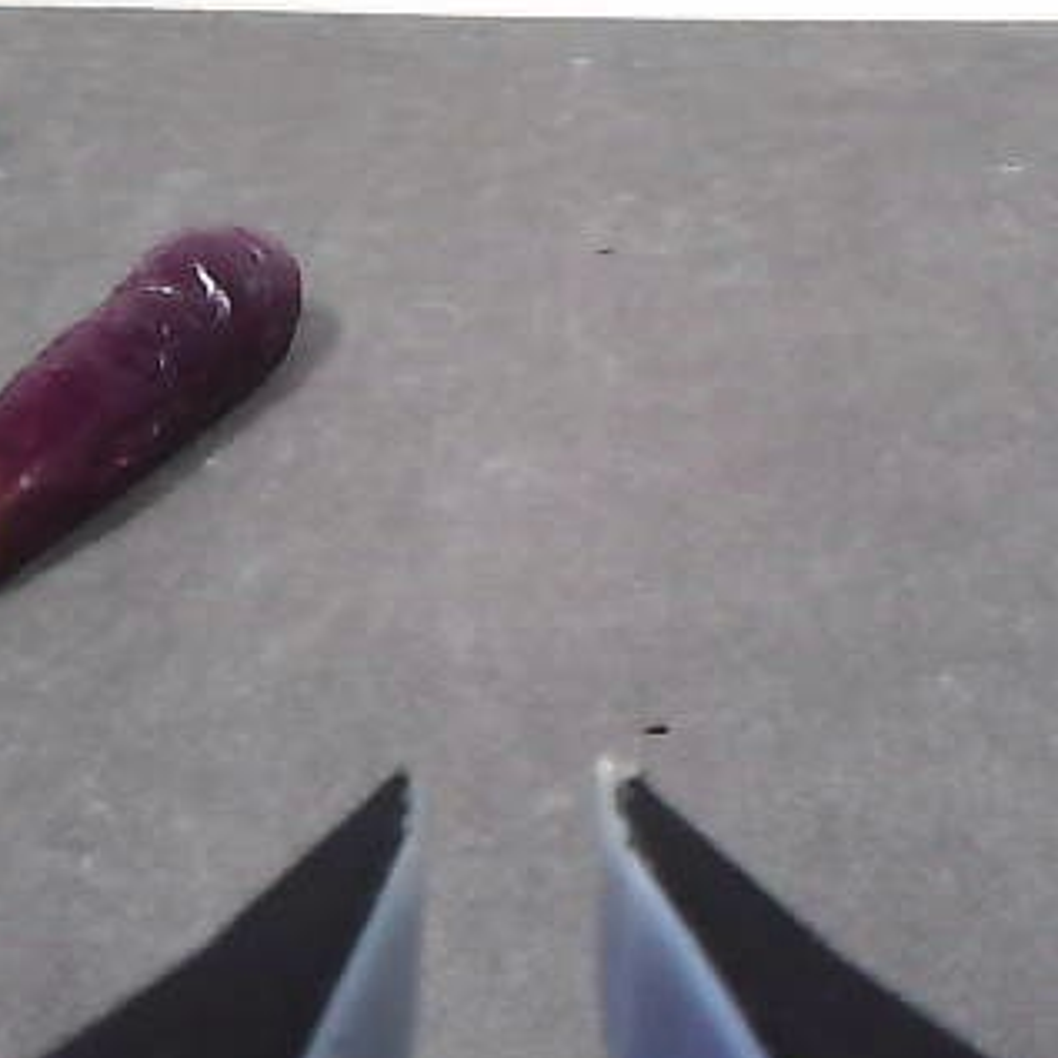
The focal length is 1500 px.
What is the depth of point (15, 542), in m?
0.342
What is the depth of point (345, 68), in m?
0.672
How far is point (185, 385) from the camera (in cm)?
38.4
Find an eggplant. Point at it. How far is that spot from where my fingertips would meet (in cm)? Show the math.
Where the fingertips would meet: pixel (525, 806), depth ≈ 13.4 cm
Eggplant: pixel (191, 328), depth ≈ 38.7 cm
Forward = object depth - fingertip depth = 38.7 - 13.4 = 25.3 cm
Right of the fingertips ≈ -8.6 cm
Down from the fingertips ≈ -7.4 cm
Total distance = √(forward² + right² + down²) = √(25.3² + (-8.6)² + (-7.4)²) = 27.7 cm
